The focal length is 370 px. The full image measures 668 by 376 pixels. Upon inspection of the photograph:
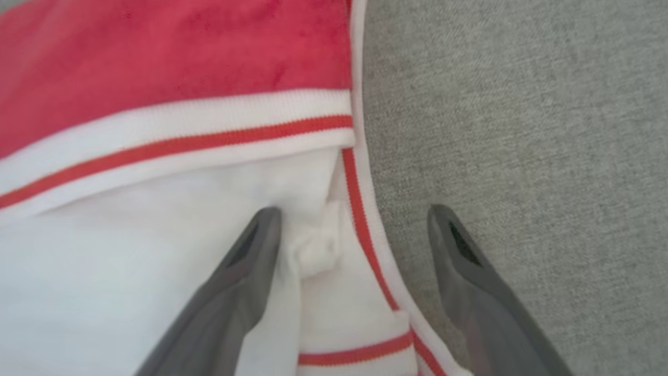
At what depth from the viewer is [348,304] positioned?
10.3cm

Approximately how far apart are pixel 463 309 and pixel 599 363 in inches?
2.27

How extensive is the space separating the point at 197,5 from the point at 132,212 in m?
0.061

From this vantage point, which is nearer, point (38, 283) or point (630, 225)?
point (630, 225)

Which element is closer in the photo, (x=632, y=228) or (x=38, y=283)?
(x=632, y=228)

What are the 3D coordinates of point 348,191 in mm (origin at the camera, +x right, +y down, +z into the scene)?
(4, 1, 106)

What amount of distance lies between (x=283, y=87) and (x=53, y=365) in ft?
0.364

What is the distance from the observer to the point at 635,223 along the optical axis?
0.313ft

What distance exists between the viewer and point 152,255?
4.32 inches

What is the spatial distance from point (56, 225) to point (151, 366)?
7.4 centimetres

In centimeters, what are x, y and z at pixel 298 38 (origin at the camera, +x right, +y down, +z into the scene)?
(-0.9, -4.0, 10.3)

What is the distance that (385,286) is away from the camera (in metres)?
0.102

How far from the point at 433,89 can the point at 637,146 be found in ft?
0.196

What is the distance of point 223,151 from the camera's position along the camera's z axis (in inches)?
4.01

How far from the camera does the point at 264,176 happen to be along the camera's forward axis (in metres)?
0.105

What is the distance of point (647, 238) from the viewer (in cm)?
9.5

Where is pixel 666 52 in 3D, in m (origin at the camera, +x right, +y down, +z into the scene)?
(0.094, -0.039, 0.096)

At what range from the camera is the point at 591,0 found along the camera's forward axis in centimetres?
10.1

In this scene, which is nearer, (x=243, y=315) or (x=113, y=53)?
(x=243, y=315)

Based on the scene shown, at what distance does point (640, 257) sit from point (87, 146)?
15.8cm

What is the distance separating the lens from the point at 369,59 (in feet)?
0.364
